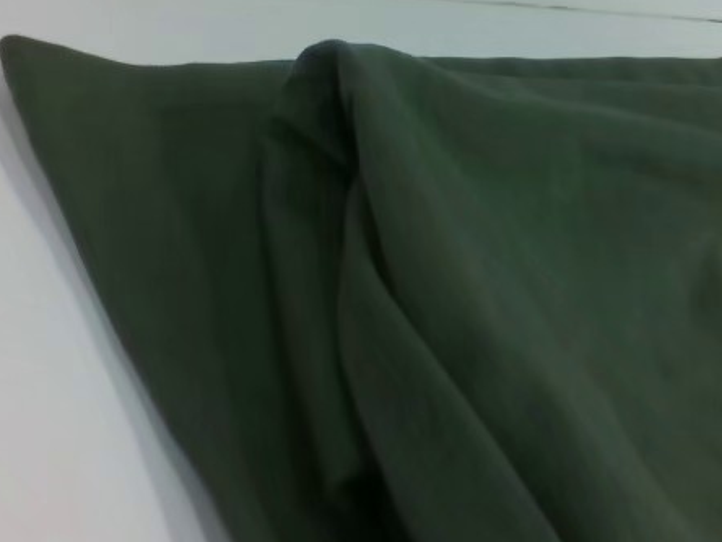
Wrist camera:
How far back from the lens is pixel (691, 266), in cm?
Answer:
34.6 cm
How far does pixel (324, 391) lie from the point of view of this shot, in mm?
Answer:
247 mm
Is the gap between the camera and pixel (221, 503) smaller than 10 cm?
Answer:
No
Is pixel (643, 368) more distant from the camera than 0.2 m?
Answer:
Yes
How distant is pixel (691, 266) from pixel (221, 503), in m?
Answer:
0.200 m
